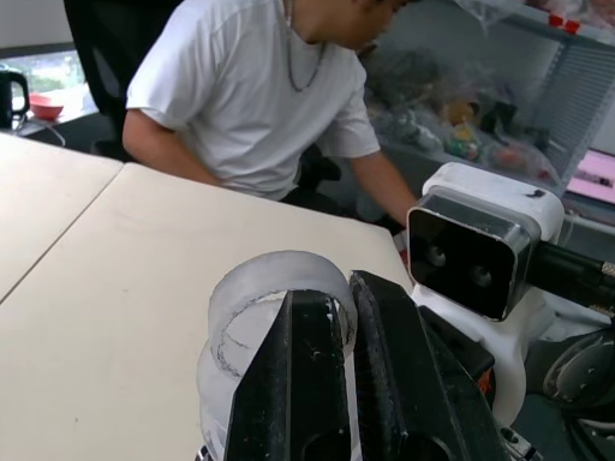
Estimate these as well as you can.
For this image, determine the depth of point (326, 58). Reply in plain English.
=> From the viewpoint of this photo, point (326, 58) is 90.4 centimetres away.
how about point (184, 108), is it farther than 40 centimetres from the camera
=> yes
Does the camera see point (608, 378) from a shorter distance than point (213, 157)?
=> yes
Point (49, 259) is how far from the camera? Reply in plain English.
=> The distance from the camera to point (49, 259) is 39.7 centimetres.
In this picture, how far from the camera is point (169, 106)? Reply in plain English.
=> Seen from the camera, point (169, 106) lies at a depth of 80.2 centimetres.
